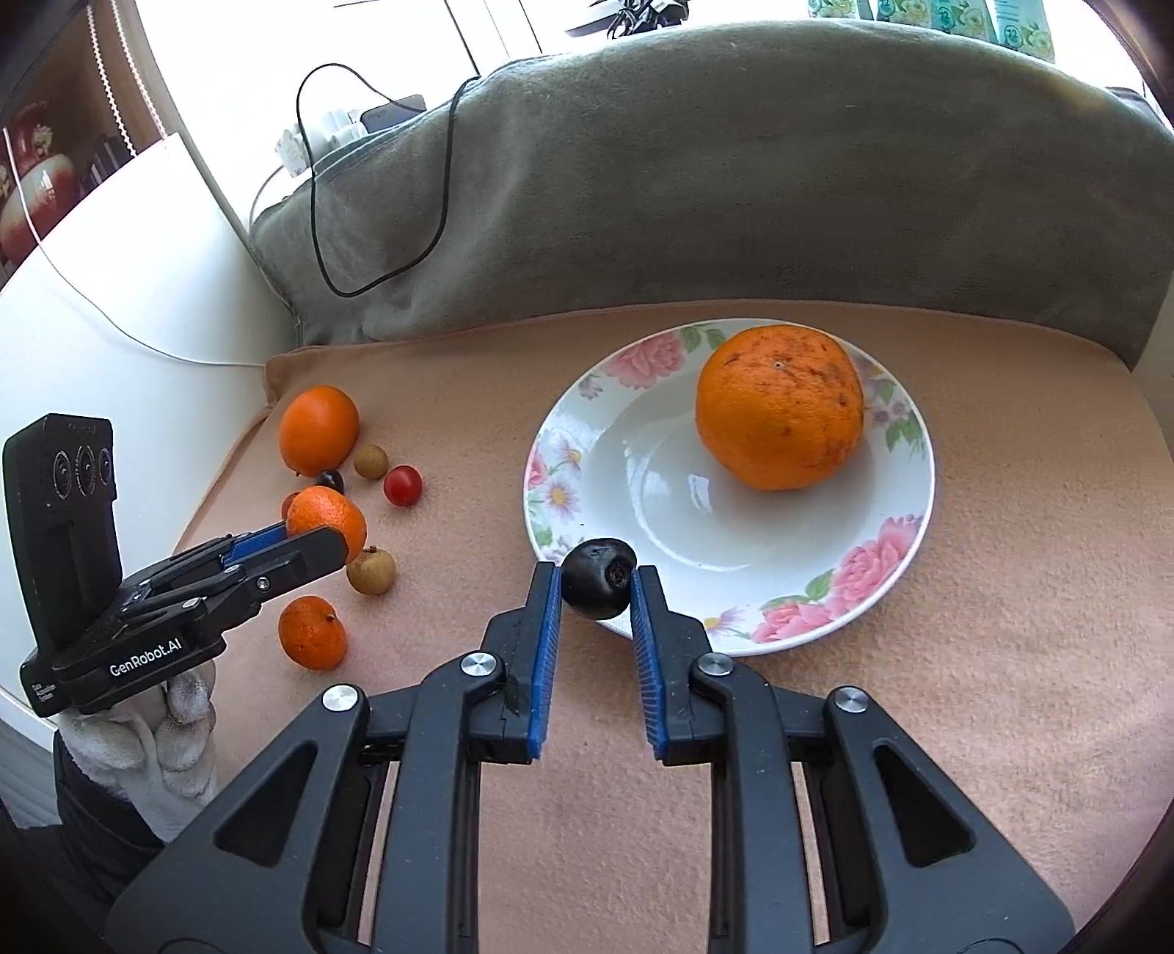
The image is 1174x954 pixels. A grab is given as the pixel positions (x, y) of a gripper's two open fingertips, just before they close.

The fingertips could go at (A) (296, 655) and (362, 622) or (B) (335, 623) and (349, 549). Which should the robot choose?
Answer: A

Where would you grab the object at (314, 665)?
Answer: [[297, 676], [354, 602]]

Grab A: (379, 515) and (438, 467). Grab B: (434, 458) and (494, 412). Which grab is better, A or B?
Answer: A

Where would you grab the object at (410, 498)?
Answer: [[379, 528], [442, 462]]

